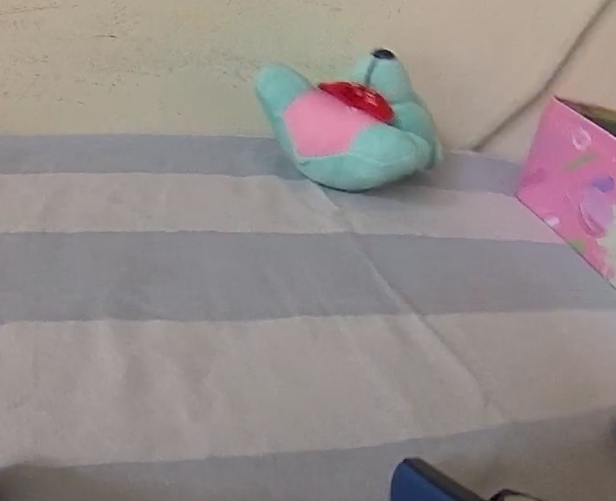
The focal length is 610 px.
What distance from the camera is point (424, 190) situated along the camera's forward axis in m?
0.35

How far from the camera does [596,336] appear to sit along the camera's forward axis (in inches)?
10.25

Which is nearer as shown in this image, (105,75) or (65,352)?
(65,352)

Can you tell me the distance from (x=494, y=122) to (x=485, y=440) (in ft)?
1.02

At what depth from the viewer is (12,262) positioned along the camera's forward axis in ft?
0.70

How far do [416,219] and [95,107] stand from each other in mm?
191

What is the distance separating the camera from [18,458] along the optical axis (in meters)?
0.14

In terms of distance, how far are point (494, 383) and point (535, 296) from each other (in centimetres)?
7.8

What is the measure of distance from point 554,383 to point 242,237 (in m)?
0.14

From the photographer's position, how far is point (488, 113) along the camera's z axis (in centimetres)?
43.9

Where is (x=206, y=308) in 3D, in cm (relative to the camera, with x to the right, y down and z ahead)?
(-3.6, 2.1, 21.4)

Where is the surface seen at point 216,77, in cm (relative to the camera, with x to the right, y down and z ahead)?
(-5.2, -10.4, 35.4)

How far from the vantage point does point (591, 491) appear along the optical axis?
17.9 cm

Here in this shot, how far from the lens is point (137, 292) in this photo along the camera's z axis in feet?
0.70

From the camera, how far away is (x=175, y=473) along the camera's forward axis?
15.2cm

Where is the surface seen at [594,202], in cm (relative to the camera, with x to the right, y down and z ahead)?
(16.6, -3.1, 32.4)

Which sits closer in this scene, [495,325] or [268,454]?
[268,454]

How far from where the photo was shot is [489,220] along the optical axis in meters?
0.34

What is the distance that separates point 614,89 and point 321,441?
0.45 metres

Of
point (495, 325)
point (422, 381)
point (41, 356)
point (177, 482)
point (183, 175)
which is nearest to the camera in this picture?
point (177, 482)

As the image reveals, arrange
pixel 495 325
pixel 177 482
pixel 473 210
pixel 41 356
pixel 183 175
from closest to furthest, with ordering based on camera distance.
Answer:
pixel 177 482
pixel 41 356
pixel 495 325
pixel 183 175
pixel 473 210

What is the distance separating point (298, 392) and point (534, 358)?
106 millimetres

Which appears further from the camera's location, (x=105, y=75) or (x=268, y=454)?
(x=105, y=75)
